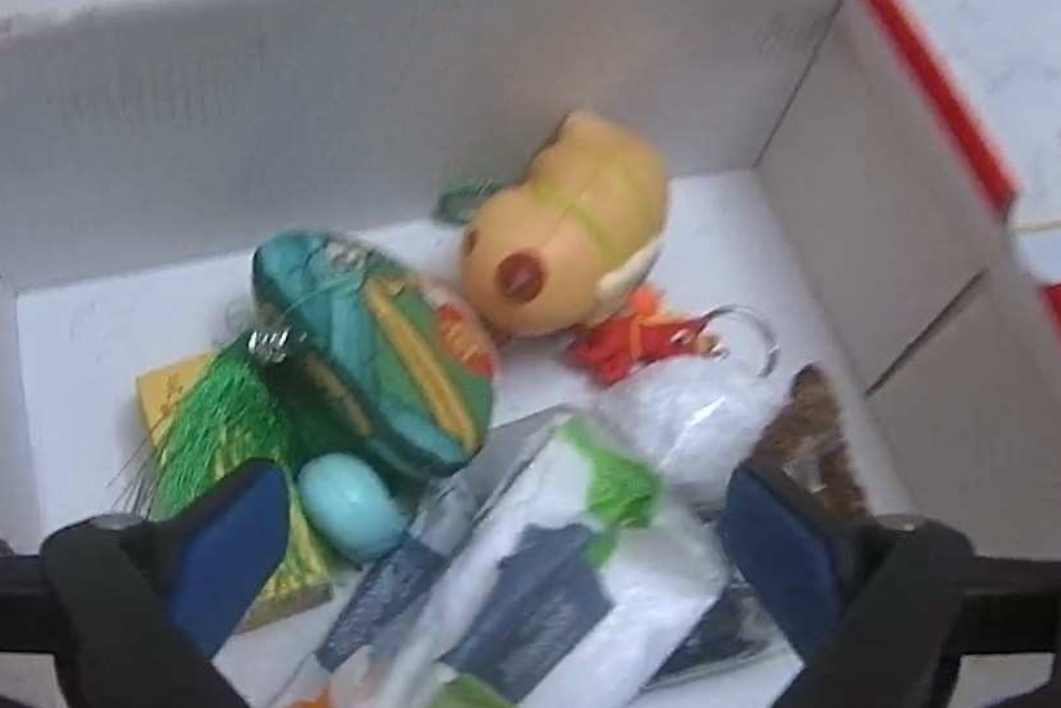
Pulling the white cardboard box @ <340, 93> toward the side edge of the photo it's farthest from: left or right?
Right.

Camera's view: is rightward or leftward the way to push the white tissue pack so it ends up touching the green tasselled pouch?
Leftward.

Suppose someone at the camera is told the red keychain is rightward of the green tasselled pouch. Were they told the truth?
Yes.

